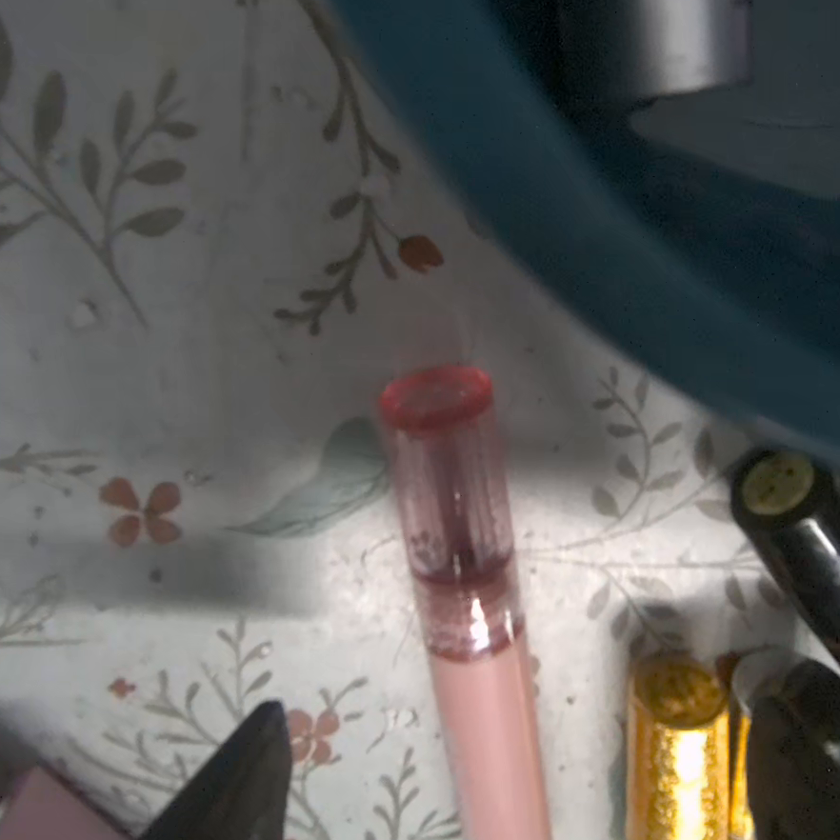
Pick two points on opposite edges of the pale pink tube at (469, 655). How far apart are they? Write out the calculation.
True size ≈ 1.6 cm
Opposite edges: (430, 661), (527, 647)
Apparent size = √((527 - 430)² + (661 - 647)²) = 98 px
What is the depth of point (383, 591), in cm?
11.1
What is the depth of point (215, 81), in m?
0.085
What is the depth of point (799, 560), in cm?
10.1
